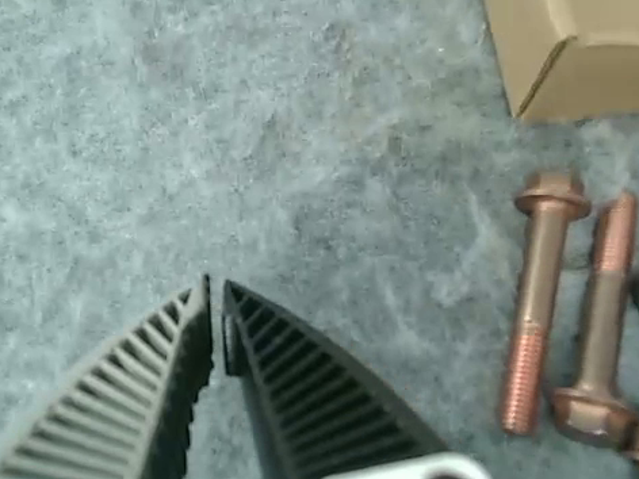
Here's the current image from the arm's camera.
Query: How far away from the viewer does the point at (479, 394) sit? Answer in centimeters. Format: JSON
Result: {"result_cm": 17.4}
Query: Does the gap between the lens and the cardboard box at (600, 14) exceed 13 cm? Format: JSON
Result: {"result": true}
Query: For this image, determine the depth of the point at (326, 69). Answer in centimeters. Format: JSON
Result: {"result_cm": 20.9}
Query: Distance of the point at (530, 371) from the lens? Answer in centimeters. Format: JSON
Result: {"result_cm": 16.9}
